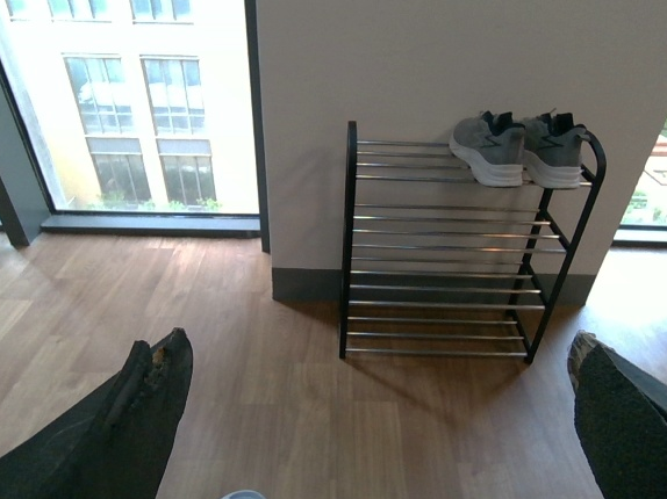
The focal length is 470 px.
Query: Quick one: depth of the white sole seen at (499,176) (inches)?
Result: I'd estimate 32.3in.
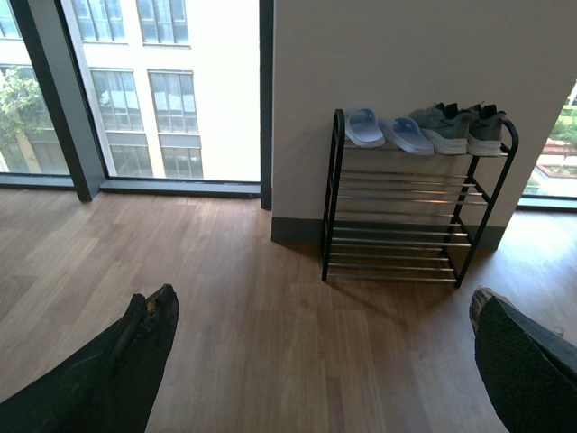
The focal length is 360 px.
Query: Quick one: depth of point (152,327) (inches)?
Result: I'd estimate 3.3in.
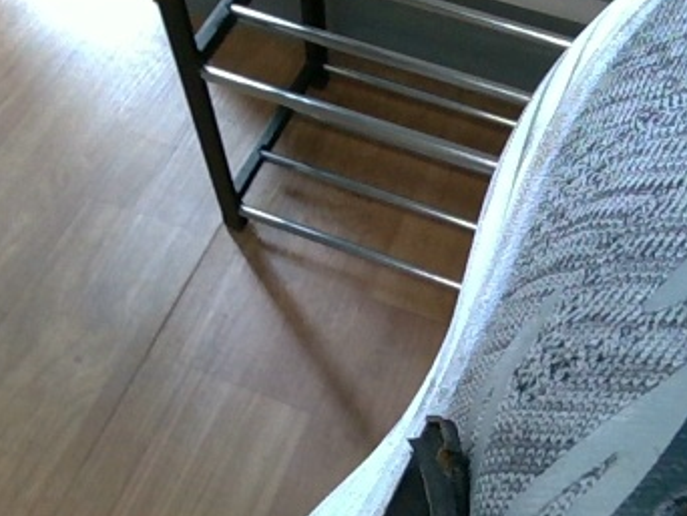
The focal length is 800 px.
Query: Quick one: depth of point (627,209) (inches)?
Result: I'd estimate 3.9in.
